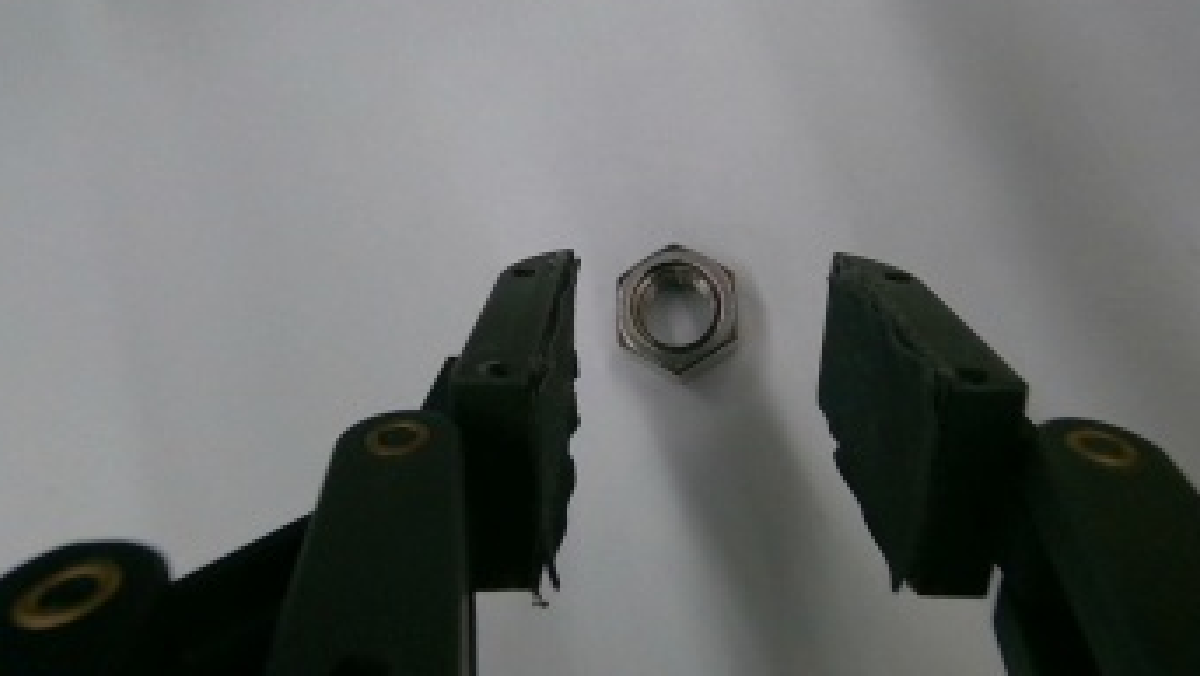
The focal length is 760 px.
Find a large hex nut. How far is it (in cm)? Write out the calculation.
Position in the image: (680, 267)
Opposite edges: (676, 246), (676, 373)
Size in pixels = 373 - 246 = 127 px
True size ≈ 2.1 cm
Depth = focal length × true size / size in pixels = 760 × 2.1 / 127 = 12.6 cm
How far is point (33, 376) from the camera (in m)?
0.15
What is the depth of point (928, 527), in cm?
7.1
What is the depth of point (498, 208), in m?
0.15
